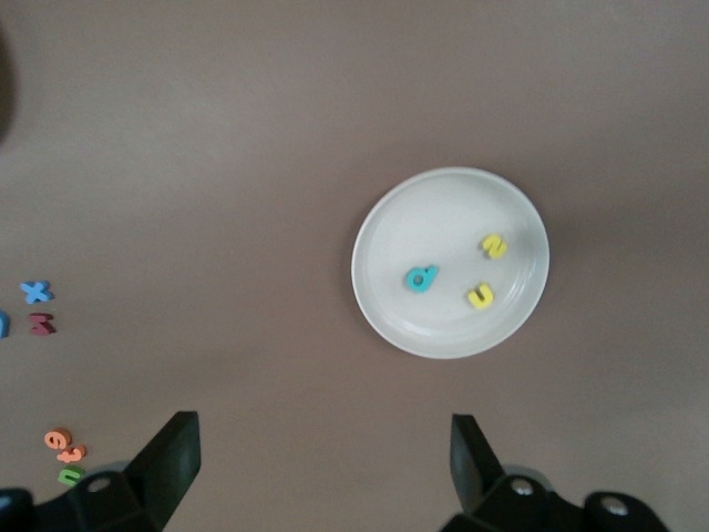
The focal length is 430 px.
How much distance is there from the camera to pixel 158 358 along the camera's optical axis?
1.611 feet

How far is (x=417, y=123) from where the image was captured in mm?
414

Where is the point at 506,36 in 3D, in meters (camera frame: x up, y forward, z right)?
(0.213, 0.391, 0.137)

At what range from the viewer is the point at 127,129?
0.419m

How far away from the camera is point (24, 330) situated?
0.483 metres

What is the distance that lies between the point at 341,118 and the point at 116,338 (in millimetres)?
350

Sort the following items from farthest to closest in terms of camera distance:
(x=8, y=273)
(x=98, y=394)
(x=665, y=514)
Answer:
(x=665, y=514) > (x=98, y=394) > (x=8, y=273)

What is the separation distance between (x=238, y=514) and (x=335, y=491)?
0.436 ft

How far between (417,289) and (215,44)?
307 mm

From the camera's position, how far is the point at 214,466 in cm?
53.4

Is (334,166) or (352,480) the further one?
(352,480)

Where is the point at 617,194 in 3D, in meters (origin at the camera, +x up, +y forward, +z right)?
(0.074, 0.430, 0.263)

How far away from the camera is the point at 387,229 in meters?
0.434

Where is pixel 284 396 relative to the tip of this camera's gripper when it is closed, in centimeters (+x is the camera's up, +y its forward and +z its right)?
(-9.1, 33.9, -7.5)

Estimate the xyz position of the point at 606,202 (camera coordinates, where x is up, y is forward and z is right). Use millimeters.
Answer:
(67, 433, 253)

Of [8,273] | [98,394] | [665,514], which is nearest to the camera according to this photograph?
[8,273]

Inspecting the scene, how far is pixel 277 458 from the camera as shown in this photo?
1.736 feet

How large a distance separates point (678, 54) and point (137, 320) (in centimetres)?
60.6

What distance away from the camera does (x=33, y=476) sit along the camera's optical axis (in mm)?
540

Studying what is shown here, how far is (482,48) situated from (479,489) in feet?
1.287

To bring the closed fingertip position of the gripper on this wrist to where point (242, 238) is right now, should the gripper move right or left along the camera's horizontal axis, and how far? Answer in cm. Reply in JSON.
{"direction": "left", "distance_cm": 11.0}

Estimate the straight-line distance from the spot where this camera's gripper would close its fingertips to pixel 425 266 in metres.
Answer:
0.303

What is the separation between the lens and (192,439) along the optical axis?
14.5 cm

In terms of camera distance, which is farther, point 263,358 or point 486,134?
point 263,358

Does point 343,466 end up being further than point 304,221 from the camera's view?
Yes

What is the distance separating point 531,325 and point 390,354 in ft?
0.522

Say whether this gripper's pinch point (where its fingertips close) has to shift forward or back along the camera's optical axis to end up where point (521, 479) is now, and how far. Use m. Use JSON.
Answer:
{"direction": "back", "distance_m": 0.057}
